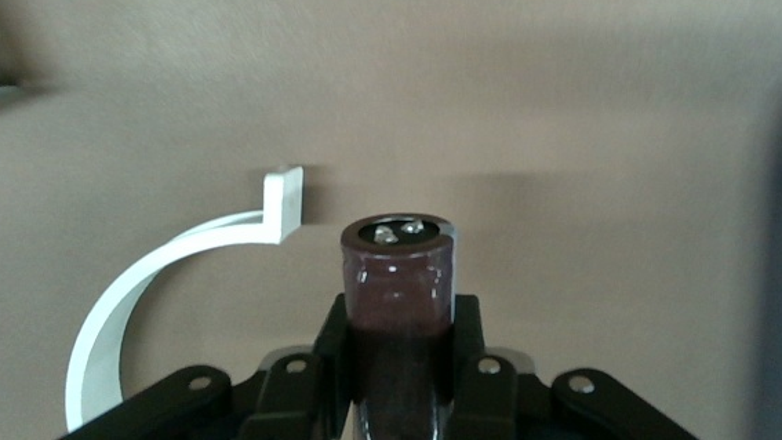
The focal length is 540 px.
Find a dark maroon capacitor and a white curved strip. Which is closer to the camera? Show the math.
Dark maroon capacitor: pixel (399, 257), depth ≈ 12.4 cm
White curved strip: pixel (93, 392), depth ≈ 21.6 cm
Comparison: 12.4 < 21.6
Closer to the camera: dark maroon capacitor
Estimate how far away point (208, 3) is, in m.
0.21
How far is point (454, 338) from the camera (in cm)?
13.7
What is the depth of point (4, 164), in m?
0.22
